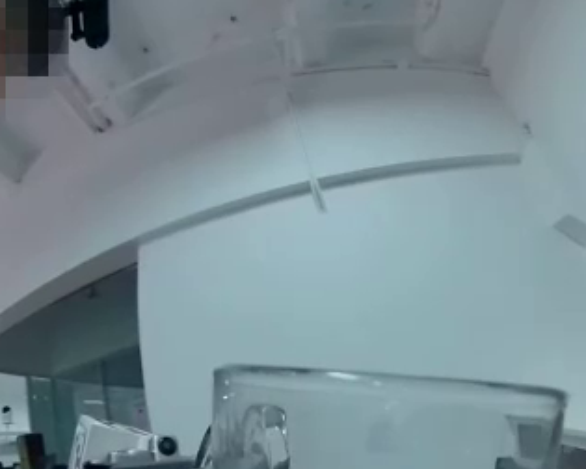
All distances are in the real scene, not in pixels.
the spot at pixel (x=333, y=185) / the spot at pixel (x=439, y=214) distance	2 feet
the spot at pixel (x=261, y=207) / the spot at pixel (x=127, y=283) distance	3 feet
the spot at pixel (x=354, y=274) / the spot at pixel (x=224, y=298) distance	2 feet
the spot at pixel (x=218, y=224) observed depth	5 feet
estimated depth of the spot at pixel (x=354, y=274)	4 feet
